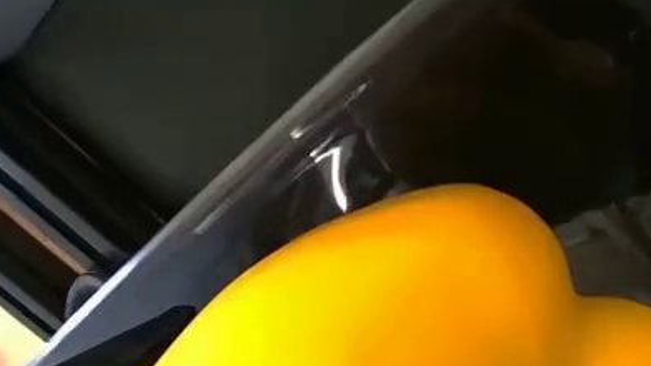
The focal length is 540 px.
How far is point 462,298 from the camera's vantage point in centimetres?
6.3

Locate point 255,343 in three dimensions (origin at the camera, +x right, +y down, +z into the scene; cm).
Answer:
(-0.8, 1.9, 6.3)

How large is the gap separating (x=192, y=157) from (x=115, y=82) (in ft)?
0.101

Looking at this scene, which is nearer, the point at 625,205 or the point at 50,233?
the point at 625,205

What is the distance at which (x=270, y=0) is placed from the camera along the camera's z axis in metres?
0.139

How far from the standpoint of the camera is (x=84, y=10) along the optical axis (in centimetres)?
15.7

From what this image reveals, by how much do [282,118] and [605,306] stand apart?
0.310ft

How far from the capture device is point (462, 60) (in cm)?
13.2

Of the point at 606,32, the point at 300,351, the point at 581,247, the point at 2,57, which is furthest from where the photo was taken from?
the point at 2,57

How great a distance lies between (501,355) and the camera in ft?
0.199

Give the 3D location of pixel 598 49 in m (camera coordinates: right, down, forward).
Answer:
(0.062, -0.030, 0.123)

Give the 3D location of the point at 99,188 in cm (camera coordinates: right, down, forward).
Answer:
(-7.3, 0.2, 17.8)

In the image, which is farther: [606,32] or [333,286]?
[606,32]

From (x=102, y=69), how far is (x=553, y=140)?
5.05 inches

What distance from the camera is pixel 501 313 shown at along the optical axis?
6.3cm

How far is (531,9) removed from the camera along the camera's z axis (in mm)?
122

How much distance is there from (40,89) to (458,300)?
0.522ft

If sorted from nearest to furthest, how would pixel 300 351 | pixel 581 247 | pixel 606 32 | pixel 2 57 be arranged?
pixel 300 351 < pixel 606 32 < pixel 581 247 < pixel 2 57

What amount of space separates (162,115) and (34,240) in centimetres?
7.4

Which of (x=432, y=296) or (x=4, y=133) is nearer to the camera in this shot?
(x=432, y=296)

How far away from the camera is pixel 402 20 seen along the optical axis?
0.423 feet

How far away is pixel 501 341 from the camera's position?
0.061 meters

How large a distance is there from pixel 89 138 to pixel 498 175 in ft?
0.416
